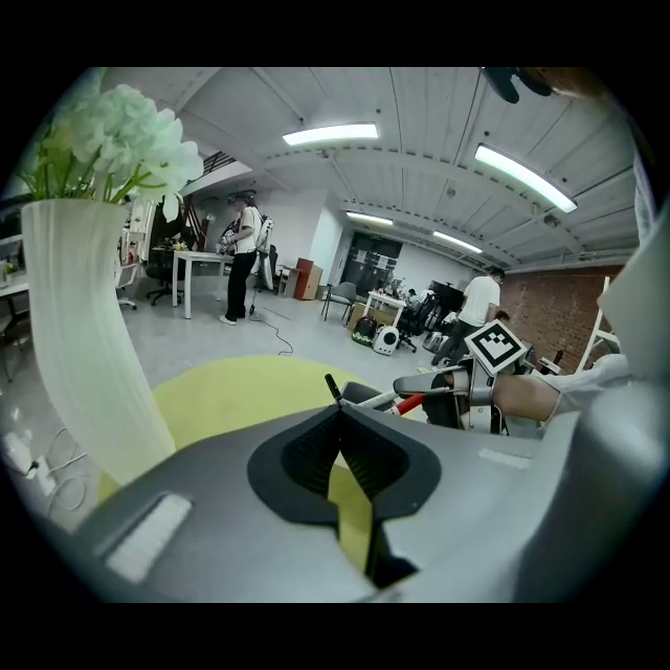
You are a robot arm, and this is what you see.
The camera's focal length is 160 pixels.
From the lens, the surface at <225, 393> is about 0.7 feet away.
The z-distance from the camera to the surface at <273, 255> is 10.3 feet.
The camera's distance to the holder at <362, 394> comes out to 0.8 feet.
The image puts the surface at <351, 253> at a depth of 15.3 feet.
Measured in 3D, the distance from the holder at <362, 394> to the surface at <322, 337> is 6.3 feet.
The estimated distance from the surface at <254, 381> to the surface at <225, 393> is 0.2 feet.
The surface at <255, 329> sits 6.0 feet from the camera.
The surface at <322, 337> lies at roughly 7.1 feet from the camera.
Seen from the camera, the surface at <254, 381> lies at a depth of 0.9 feet.
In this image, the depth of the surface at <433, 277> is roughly 13.9 feet.
